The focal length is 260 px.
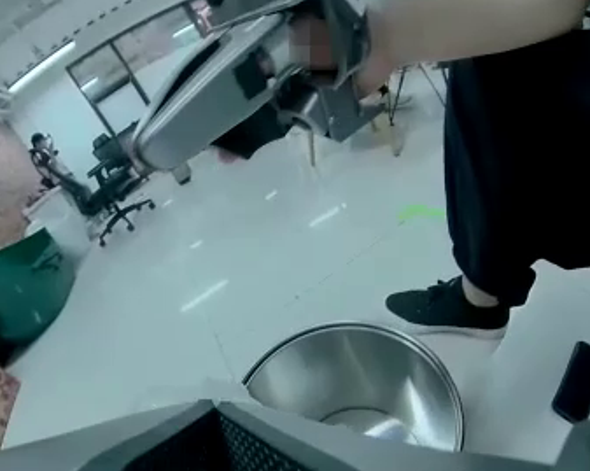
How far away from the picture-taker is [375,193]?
1163 millimetres

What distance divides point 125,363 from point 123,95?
4.782 m

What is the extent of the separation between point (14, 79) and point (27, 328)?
4.411 meters

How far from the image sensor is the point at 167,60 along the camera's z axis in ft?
12.978

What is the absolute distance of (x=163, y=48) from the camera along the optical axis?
3840 mm

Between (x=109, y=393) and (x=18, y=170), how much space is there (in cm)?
397.0

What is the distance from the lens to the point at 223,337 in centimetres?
75.6

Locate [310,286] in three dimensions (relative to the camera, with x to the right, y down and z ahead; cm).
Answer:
(5.2, 15.7, 83.7)

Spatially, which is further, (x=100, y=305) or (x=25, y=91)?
(x=25, y=91)

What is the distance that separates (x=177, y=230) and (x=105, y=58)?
13.549 ft

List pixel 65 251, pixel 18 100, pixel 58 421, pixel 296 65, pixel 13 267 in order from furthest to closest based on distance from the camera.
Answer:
pixel 18 100 → pixel 65 251 → pixel 13 267 → pixel 58 421 → pixel 296 65

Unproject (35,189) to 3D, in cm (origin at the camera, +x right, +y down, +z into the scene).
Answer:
(-365.0, -85.0, 268.4)

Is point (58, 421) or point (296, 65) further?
point (58, 421)

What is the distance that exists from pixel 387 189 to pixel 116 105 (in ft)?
15.534

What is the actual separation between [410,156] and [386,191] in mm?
341

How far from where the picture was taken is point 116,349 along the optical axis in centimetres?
84.0

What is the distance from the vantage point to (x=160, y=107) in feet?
0.464

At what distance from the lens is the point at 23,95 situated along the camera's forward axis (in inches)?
106.50

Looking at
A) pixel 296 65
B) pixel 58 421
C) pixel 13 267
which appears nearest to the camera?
pixel 296 65

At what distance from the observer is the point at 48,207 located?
2.273 metres

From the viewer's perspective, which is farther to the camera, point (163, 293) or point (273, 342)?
point (163, 293)

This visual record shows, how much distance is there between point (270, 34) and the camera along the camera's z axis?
121 millimetres

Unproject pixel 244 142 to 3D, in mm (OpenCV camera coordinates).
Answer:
(-36, -72, 199)
